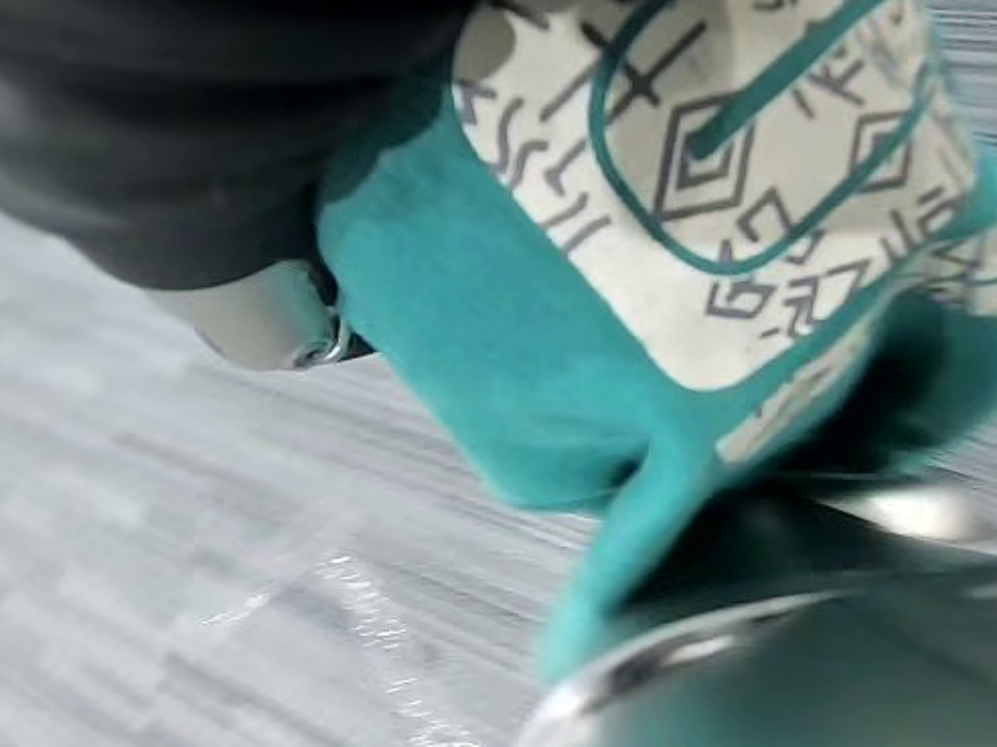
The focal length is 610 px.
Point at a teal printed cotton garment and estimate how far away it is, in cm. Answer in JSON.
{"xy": [685, 239], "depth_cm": 6.5}
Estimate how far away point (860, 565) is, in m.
0.100
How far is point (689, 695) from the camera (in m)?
0.074
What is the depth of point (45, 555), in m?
0.822
